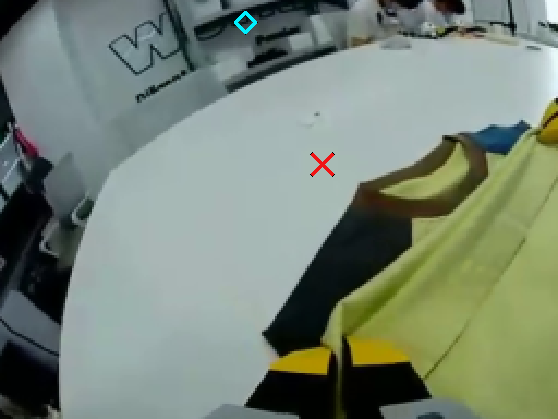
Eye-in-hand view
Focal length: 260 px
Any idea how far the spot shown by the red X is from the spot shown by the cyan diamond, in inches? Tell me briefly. Best guess: 103 in.
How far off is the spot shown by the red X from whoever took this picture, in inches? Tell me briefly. Roughly 10 in.
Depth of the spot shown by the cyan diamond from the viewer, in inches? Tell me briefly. Depth: 81 in.
